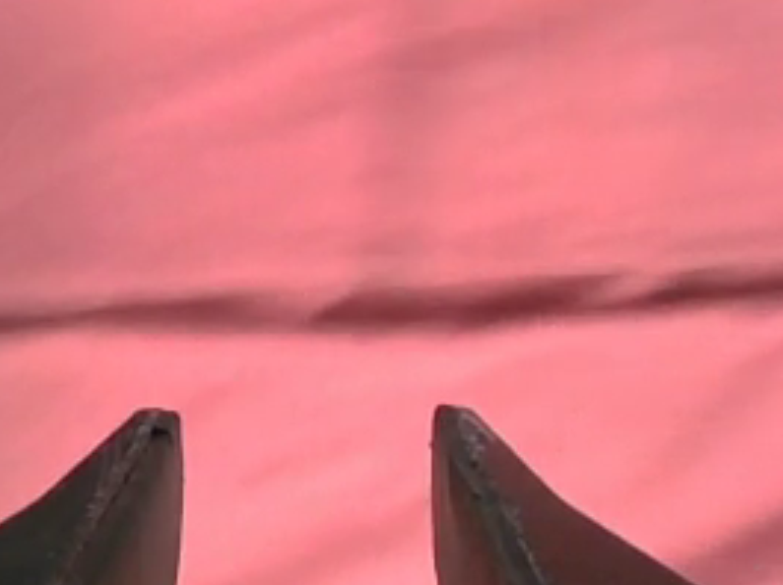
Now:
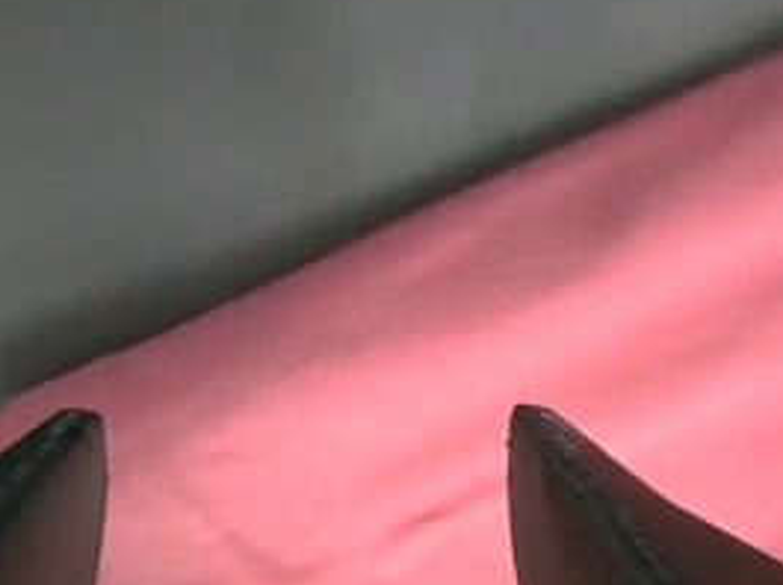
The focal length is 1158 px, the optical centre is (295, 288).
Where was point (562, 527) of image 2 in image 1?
on the gripper
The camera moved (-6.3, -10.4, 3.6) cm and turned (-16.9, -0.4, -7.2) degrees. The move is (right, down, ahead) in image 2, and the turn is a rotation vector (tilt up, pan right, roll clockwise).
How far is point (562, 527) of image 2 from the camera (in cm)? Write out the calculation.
Same point in image 1: it moves with the camera, so can't triangulate
Estimated depth ≈ 11.6 cm
